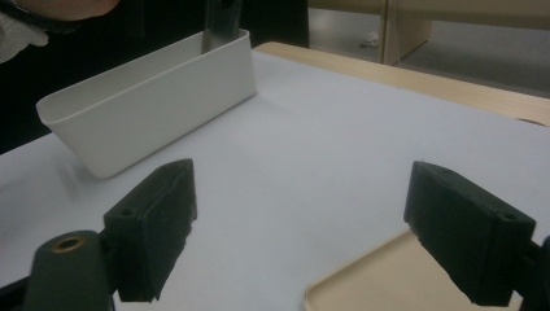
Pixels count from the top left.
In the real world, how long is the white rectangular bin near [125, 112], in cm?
25.8
